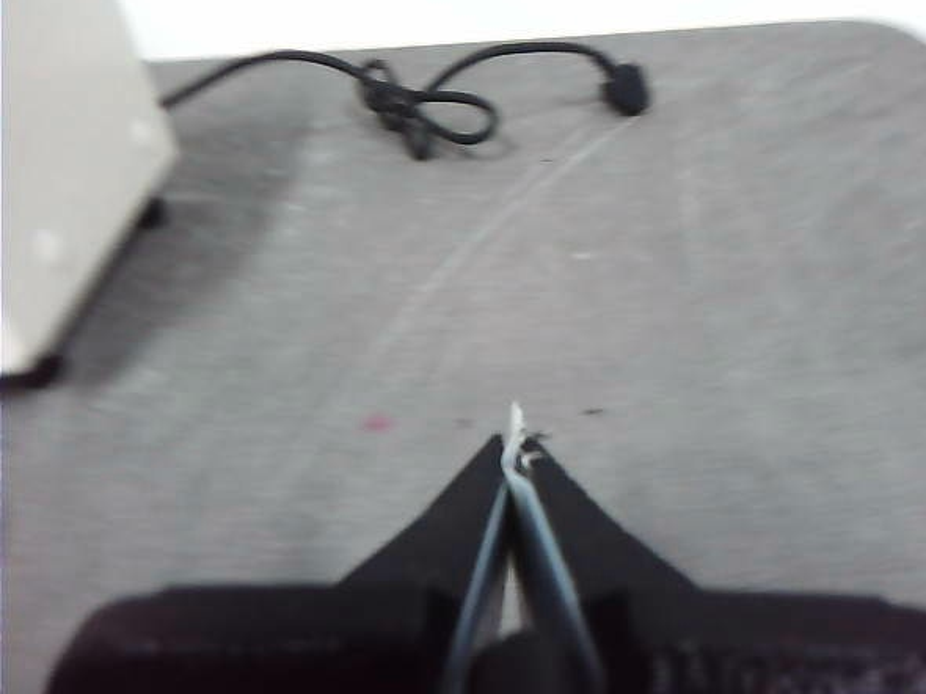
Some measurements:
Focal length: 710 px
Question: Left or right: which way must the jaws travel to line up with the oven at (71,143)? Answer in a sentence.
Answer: To line up with the oven at (71,143), the gripper must shift left.

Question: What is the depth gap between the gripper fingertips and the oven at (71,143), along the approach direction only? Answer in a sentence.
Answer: Ignoring sideways offset, the oven at (71,143) is ahead of the fingertips along the gripper's axis by 22.4 centimetres.

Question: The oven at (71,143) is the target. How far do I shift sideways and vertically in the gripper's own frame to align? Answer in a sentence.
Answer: Aligning the claw with the oven at (71,143) in the end effector's frame takes 20.1 centimetres to the left and 2.8 centimetres up.

